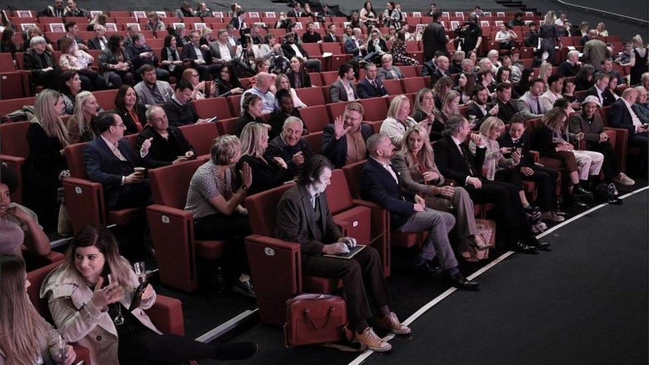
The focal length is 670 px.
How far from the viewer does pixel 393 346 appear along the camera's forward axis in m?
3.31

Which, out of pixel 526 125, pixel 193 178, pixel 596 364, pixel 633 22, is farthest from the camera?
pixel 633 22

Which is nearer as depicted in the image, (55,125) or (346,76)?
(55,125)

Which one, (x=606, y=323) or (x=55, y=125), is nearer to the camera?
(x=606, y=323)

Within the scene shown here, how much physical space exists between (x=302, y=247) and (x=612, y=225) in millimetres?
2966

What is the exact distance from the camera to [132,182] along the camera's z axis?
4016 mm

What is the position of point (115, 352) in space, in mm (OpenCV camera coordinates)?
(-807, 657, 2574)

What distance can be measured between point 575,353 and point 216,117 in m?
3.57

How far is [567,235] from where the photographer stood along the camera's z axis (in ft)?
16.3

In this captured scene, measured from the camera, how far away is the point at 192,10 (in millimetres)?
11969

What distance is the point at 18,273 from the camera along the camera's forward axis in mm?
2213

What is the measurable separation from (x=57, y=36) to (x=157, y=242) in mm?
5521

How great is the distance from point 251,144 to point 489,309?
1.69 meters

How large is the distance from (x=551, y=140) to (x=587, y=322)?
8.28 ft

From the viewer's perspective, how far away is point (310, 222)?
348 cm

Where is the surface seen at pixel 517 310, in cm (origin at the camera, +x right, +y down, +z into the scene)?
(107, 71, 371)

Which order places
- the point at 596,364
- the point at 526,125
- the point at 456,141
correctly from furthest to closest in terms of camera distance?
1. the point at 526,125
2. the point at 456,141
3. the point at 596,364

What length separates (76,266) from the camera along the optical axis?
258 cm

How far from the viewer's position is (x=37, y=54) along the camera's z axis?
6684 mm

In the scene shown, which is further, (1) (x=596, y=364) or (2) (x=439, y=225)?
(2) (x=439, y=225)

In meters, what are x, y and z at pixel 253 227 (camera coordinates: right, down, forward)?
(-0.38, 0.24, 3.54)

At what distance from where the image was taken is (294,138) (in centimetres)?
436

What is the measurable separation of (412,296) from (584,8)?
1373 centimetres
